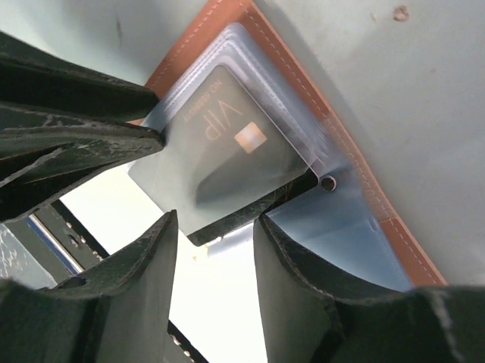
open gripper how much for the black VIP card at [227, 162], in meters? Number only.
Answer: 0.06
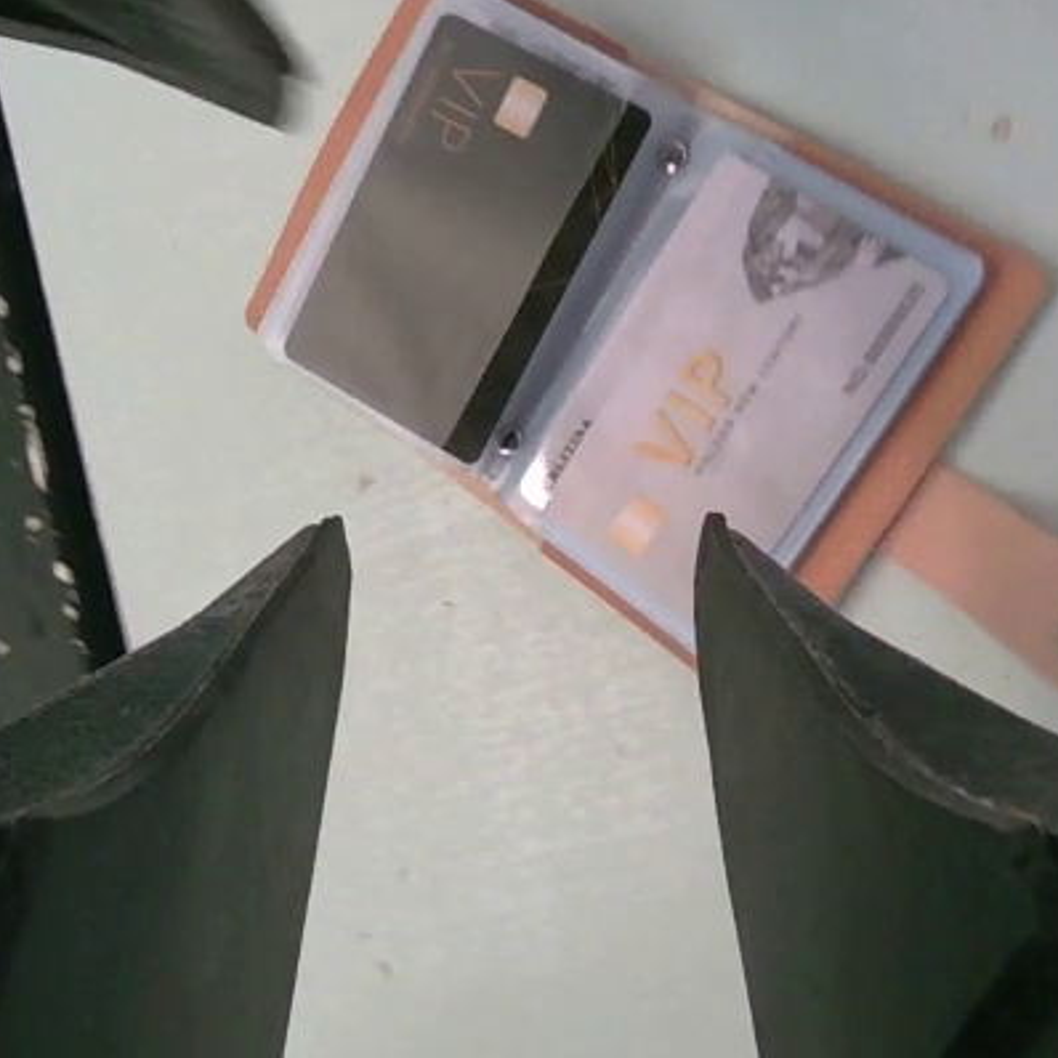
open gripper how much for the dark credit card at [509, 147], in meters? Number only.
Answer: 0.05
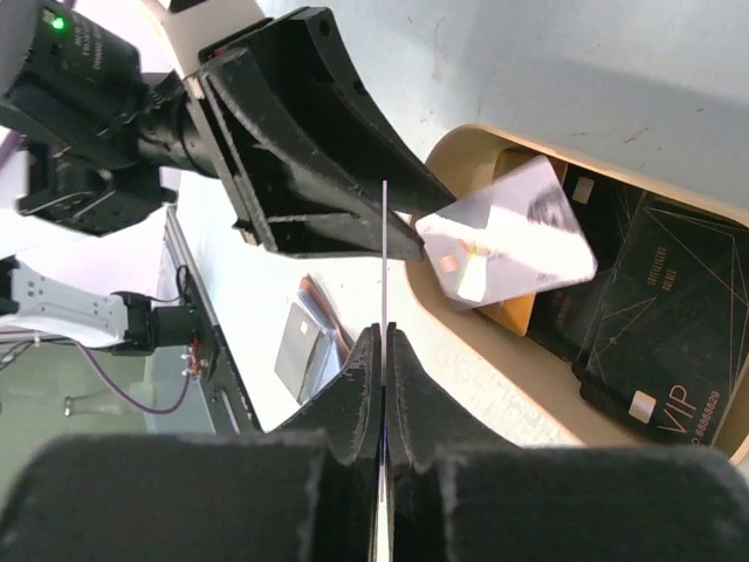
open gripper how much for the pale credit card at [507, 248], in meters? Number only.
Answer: 0.05
